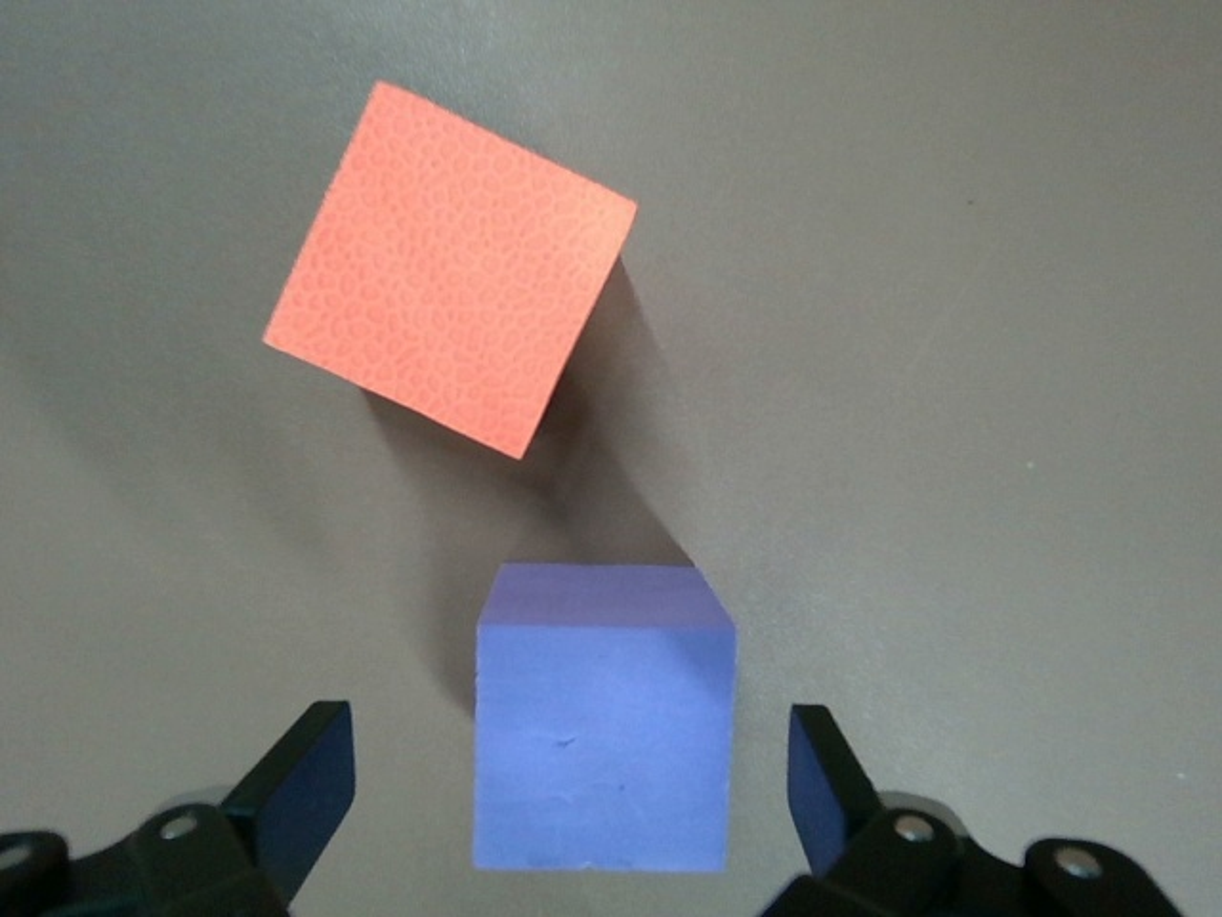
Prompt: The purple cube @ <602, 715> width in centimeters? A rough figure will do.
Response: ~6 cm

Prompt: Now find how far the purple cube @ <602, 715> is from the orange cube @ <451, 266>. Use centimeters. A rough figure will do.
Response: ~11 cm

